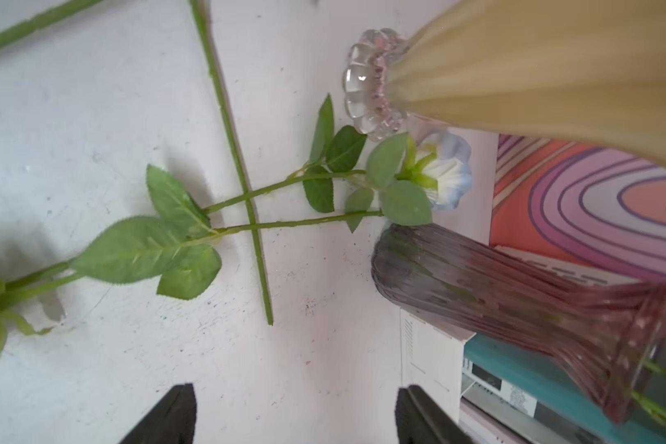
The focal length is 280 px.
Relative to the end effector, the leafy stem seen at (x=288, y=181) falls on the left.
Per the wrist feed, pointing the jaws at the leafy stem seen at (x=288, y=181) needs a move up.
